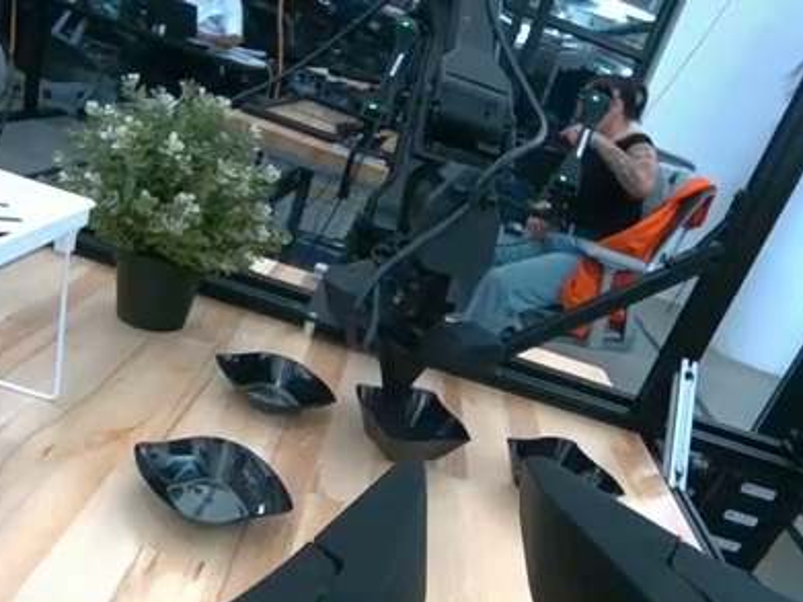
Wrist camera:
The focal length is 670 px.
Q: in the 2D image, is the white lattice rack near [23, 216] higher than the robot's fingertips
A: Yes.
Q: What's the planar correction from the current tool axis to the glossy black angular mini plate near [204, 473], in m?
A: Move 0.155 m to the left and 0.159 m down.
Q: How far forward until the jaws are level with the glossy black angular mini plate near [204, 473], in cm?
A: About 30.3 cm, forward only.
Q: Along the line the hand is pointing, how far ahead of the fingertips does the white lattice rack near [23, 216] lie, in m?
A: Something like 0.316 m.
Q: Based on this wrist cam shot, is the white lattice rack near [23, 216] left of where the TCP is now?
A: yes
